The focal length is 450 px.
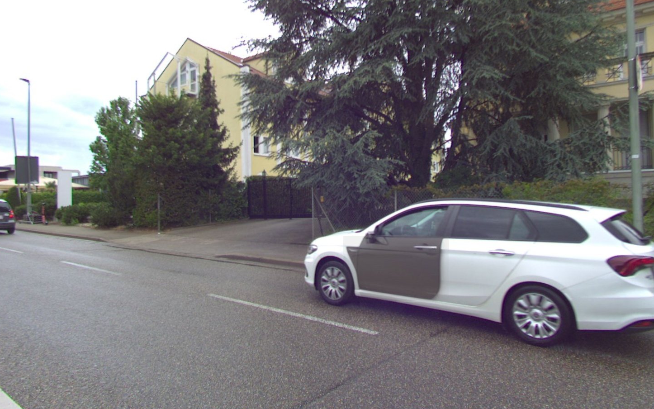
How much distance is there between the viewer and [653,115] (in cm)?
1715

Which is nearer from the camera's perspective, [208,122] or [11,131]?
[208,122]

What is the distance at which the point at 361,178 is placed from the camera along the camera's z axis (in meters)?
11.9

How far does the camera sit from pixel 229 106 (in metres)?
34.6

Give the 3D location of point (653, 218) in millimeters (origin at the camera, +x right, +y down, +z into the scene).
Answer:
(3021, 123, 4291)

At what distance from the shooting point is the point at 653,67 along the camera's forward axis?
16997 millimetres

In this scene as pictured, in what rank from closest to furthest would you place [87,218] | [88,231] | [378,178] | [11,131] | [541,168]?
[378,178]
[541,168]
[88,231]
[87,218]
[11,131]

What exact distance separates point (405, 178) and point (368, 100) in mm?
4971

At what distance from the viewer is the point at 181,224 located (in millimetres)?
19100

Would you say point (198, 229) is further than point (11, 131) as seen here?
No

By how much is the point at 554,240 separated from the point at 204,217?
56.8 feet

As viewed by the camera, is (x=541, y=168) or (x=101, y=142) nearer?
(x=541, y=168)

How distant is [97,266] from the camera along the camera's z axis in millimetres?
10168

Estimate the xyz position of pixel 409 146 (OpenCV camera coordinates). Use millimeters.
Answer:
(3015, -2087, 16724)

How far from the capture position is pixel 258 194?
22.8 metres

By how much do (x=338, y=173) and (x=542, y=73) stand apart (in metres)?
5.88

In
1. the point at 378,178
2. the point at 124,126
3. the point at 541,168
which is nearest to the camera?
the point at 378,178

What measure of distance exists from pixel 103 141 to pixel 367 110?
37.4 metres

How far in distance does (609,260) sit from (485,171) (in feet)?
32.0

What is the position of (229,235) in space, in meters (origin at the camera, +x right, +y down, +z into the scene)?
(-3.71, 1.12, 17.11)

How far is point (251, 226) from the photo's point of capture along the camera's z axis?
18941 millimetres

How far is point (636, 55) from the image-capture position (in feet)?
25.5

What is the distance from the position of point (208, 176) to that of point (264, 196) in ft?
10.3
